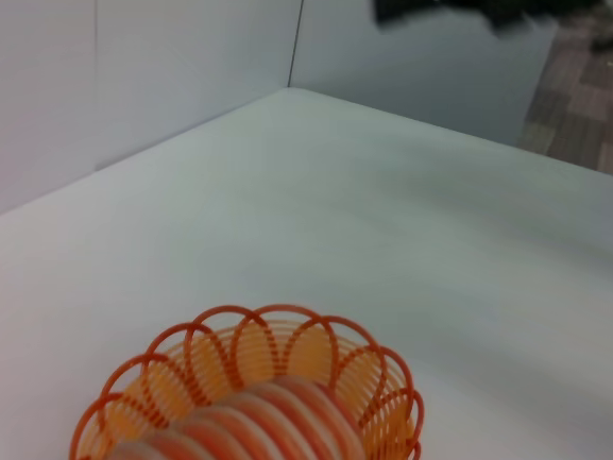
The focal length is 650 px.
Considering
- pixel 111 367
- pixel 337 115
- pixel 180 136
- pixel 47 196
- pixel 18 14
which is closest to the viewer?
pixel 111 367

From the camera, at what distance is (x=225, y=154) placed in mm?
633

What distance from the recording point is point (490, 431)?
360 millimetres

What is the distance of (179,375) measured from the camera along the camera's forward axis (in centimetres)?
30.9

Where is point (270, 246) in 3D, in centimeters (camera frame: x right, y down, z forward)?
(-2.8, 1.3, 49.4)

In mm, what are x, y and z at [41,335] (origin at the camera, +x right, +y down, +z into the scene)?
(-150, 60, 367)

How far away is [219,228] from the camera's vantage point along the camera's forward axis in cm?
50.4

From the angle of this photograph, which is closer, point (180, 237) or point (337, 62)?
point (180, 237)

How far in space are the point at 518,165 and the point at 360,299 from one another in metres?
0.370

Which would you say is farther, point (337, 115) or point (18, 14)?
point (337, 115)

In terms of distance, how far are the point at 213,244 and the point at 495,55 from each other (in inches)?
23.28

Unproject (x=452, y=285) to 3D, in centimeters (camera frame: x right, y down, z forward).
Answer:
(10.8, 4.1, 48.7)

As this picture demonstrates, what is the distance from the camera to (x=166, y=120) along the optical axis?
0.626 metres

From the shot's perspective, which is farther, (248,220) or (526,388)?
(248,220)

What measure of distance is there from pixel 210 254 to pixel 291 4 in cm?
43.2

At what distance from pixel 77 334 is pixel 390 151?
435 millimetres

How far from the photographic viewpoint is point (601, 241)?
59.7cm

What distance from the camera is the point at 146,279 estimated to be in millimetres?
430

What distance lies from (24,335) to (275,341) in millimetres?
143

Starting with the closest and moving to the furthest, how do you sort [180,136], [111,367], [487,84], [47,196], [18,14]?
[111,367]
[18,14]
[47,196]
[180,136]
[487,84]

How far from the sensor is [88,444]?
26.7cm

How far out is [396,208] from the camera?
589mm

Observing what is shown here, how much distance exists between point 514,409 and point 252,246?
21.4 centimetres
